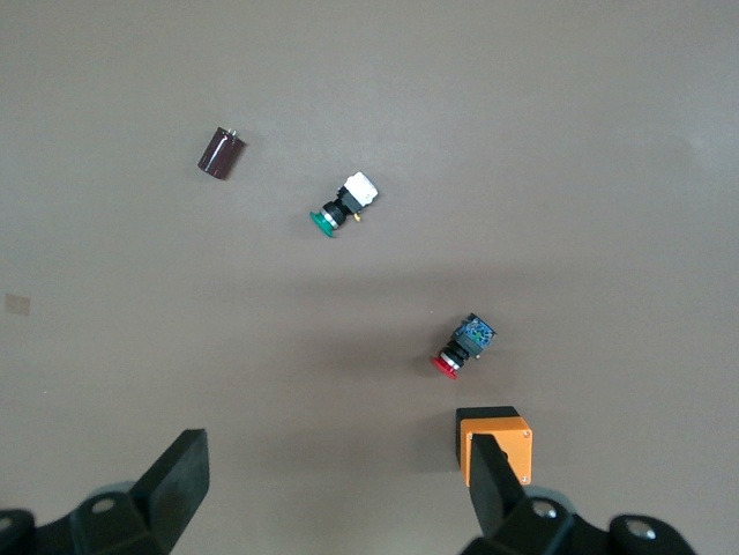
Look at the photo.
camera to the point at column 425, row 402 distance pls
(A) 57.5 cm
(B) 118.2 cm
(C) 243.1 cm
(A) 57.5 cm
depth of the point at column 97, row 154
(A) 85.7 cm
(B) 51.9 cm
(B) 51.9 cm
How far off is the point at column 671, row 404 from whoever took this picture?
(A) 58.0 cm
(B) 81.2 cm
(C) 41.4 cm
(A) 58.0 cm
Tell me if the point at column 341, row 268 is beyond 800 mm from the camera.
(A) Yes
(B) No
(B) No
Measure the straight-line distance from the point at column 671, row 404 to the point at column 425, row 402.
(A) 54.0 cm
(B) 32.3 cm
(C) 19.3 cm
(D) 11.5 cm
(B) 32.3 cm
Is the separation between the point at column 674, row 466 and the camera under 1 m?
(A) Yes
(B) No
(A) Yes
